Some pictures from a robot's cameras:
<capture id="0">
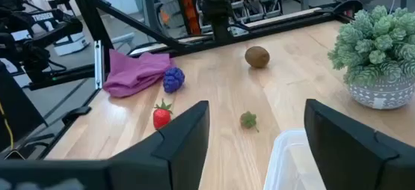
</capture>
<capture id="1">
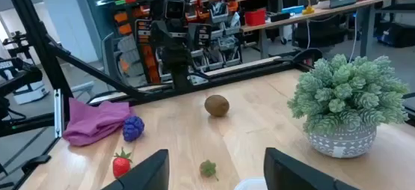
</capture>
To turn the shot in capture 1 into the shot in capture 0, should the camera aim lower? Yes
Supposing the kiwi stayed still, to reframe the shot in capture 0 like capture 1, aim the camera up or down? Up
